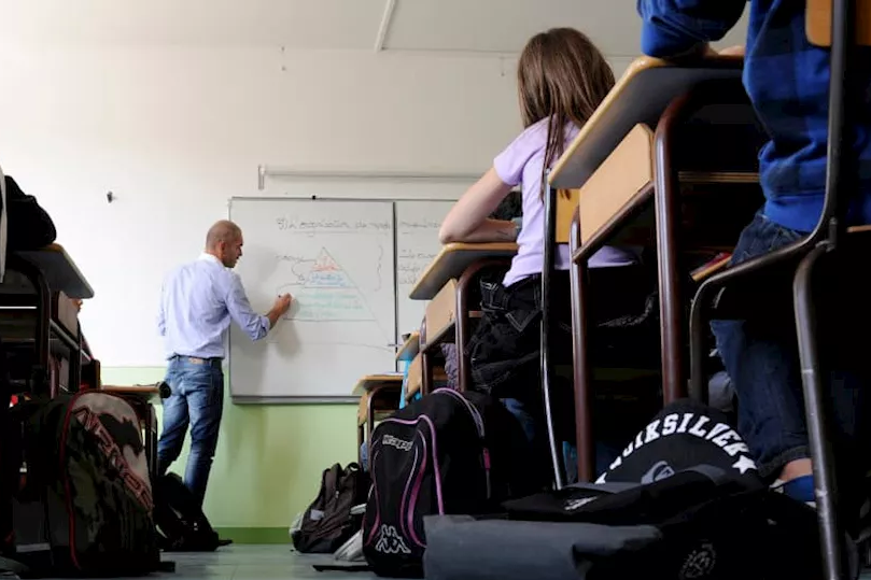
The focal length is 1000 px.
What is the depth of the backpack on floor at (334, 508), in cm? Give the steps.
Endpoints: (358, 463), (306, 554)
True span ≈ 38.6 cm
Apparent span = √((358 - 306)² + (554 - 463)²) = 105 px
Distance = focal length · true span / apparent span = 1000 · 38.6 / 105 = 367.6 cm
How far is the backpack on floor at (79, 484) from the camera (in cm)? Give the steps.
Endpoints: (87, 391), (87, 576)
True span ≈ 36.0 cm
Apparent span = 576 - 391 = 185 px
Distance = focal length · true span / apparent span = 1000 · 36.0 / 185 = 194.6 cm
